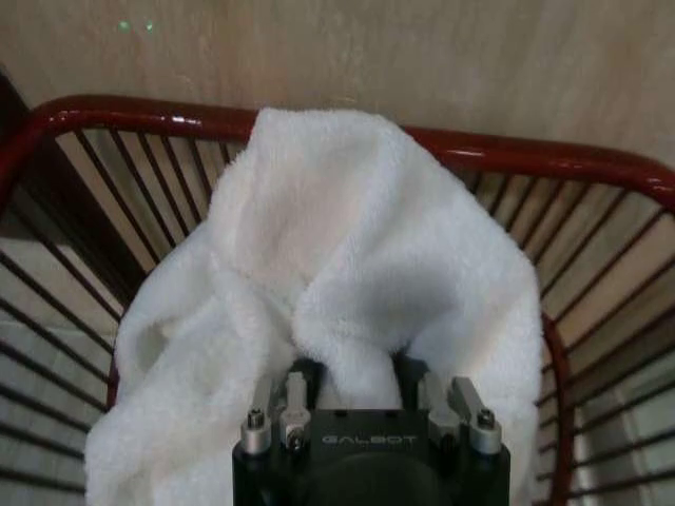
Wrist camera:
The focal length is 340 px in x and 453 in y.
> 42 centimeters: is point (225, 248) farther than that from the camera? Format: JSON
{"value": false}
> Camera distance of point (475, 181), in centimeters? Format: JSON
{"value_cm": 23}
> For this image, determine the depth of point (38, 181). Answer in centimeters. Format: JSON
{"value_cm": 23}
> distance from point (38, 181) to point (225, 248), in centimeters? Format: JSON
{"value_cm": 15}
